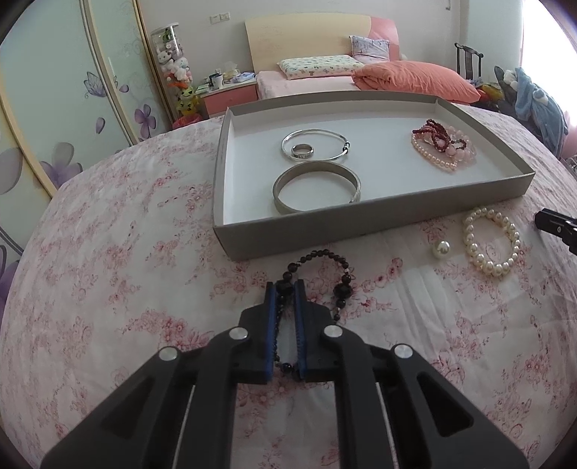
Input: I'd like to know the distance between the surface at (x=235, y=363) and the surface at (x=341, y=206).
Output: 9 centimeters
Input: How much farther from the camera is the surface at (x=447, y=114) than the surface at (x=454, y=209)?
Output: 11 centimeters
Input: Give me the range from the camera to the surface at (x=126, y=84).
Output: 100 centimeters
Input: distance from camera to the surface at (x=119, y=313)?
Output: 13 centimeters
Input: camera distance: the surface at (x=408, y=110) less than the surface at (x=235, y=363)? Answer yes or no.
Output: No
Input: Give me the range from the camera to the surface at (x=341, y=206).
Output: 12 centimeters
Input: Could you tell me how far apart the surface at (x=408, y=110) and the surface at (x=126, y=84) really are?
Output: 169 centimeters
